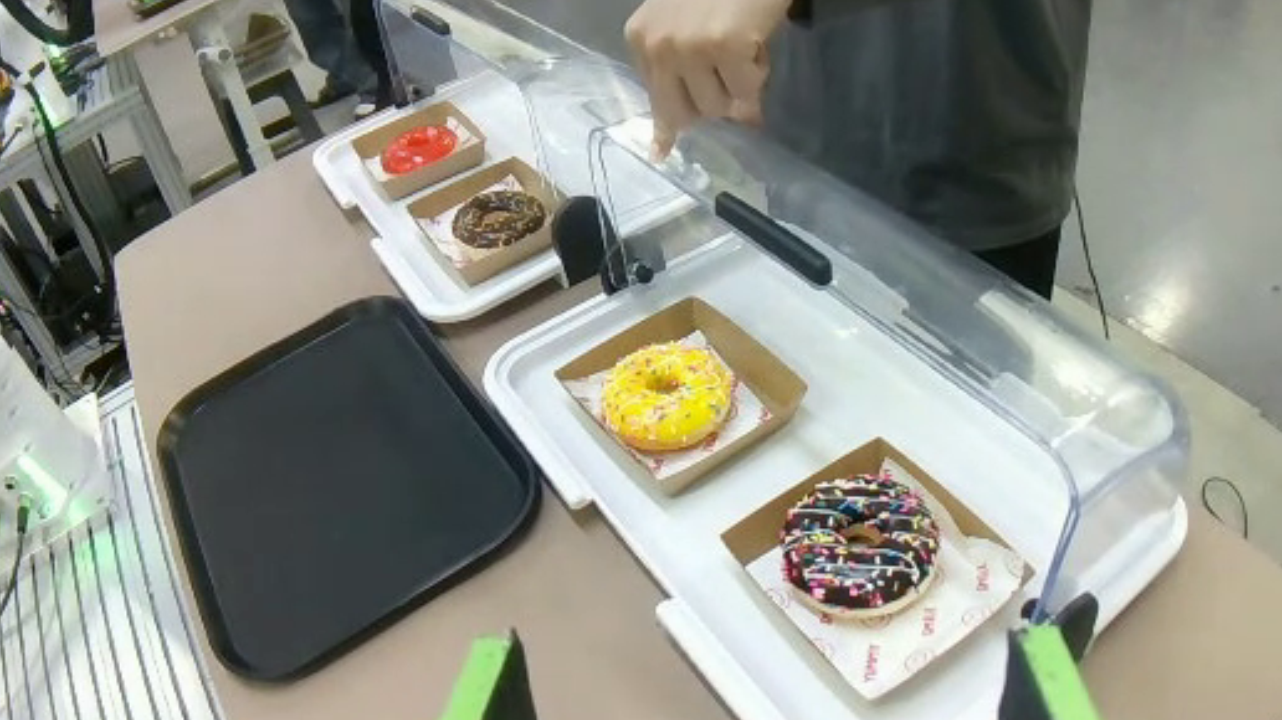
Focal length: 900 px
**width check, the yellow donut vs 4.7 in: is it wider**
No.

**At what distance from the camera does the black tray seen at [341, 472] appear, in inches?**
Approx. 25.3 in.

**Now find how far the black tray seen at [341, 472] is from the yellow donut seen at [667, 393]. (Unit: inches)**
Approx. 10.4 in.

